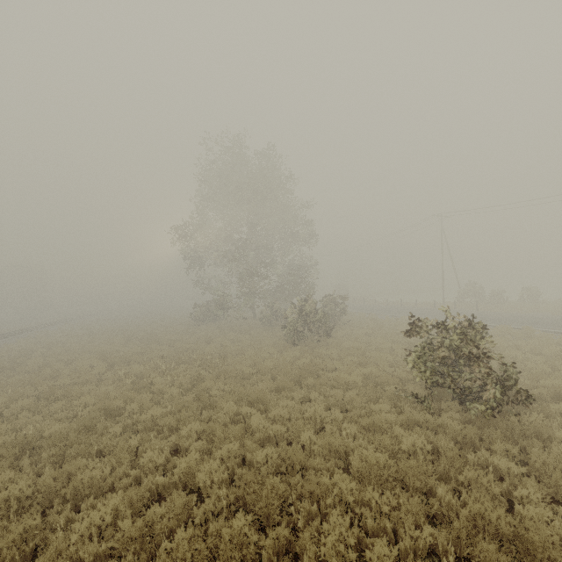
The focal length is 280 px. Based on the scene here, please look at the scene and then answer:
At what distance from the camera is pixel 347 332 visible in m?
21.4

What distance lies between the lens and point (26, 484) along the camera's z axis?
5.65 meters

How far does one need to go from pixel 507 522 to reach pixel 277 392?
24.3ft

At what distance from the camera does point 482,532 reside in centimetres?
428

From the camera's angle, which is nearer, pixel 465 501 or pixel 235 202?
pixel 465 501

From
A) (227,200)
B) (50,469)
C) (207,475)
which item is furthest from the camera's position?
(227,200)

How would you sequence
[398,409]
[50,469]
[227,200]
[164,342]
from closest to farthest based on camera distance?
[50,469]
[398,409]
[164,342]
[227,200]

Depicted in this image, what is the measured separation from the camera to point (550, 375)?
9.95m

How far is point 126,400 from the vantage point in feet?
32.8

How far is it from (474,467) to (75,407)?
1202cm

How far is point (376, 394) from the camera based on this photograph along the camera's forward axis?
9.72 m

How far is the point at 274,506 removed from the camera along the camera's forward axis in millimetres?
4738

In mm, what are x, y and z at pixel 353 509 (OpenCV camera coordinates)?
(1275, 4026, 4945)

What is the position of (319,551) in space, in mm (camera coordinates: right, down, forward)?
(556, 3930, 4090)

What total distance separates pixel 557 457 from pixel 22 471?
11.7 meters

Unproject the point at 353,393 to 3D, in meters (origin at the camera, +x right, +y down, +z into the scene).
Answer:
(2.41, 3.76, 9.36)

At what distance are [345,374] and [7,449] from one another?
9862mm

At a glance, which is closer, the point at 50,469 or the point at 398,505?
the point at 398,505

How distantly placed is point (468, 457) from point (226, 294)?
23549 millimetres

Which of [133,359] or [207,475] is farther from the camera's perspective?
[133,359]

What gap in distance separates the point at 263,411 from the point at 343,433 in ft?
9.26
